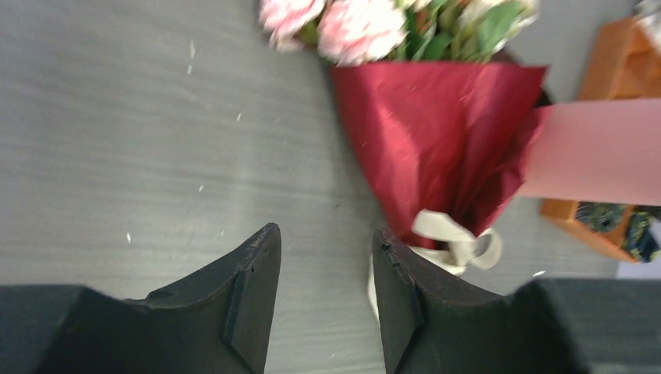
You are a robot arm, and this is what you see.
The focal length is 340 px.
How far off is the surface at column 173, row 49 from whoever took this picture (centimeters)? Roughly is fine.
Somewhere near 28 centimeters.
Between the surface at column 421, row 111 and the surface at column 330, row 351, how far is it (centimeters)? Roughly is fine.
roughly 28 centimeters
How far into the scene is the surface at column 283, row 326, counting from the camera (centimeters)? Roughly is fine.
About 35 centimeters from the camera.
